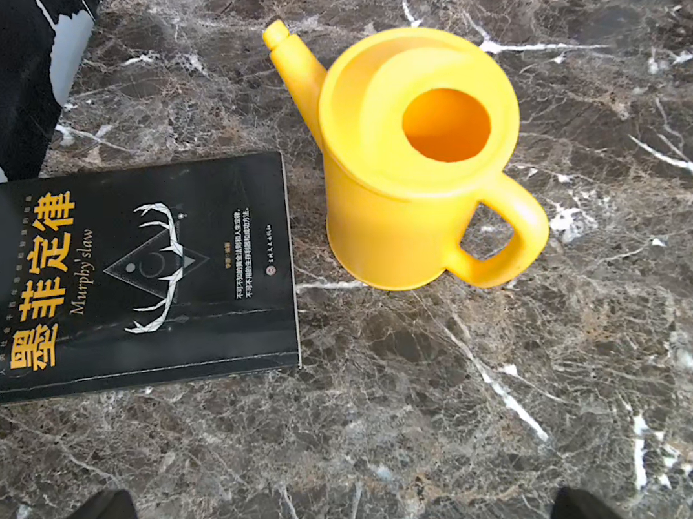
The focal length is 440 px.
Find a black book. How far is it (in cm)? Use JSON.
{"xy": [138, 278], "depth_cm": 28.5}
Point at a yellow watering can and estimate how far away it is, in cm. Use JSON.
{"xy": [409, 114], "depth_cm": 20.9}
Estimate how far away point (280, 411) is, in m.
0.268
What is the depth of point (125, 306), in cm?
27.7
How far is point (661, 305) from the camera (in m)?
0.287
